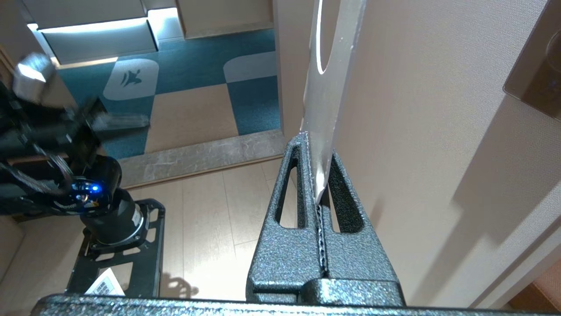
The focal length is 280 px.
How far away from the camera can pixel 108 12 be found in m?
2.426

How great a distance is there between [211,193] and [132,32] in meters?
2.093

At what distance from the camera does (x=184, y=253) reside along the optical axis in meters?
1.105

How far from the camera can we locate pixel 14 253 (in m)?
1.165

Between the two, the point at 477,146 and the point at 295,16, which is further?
the point at 295,16

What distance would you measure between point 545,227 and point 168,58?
2820 mm

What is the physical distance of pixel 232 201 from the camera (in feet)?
4.203

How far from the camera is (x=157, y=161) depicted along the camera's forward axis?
4.897 ft

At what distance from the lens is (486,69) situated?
0.296 meters

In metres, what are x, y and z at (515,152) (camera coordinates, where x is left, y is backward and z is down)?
(-0.237, -0.287, -0.005)

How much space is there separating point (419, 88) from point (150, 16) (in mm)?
2993

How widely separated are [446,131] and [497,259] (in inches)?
6.51

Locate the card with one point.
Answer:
(326, 96)

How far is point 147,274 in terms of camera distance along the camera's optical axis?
47.5 cm

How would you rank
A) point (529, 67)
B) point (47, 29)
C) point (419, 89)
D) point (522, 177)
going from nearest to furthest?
point (529, 67)
point (522, 177)
point (419, 89)
point (47, 29)

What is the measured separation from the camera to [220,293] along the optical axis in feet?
3.228

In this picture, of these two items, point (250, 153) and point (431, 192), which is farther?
point (250, 153)

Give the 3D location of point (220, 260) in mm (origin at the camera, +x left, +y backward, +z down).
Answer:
(234, -1073, 390)
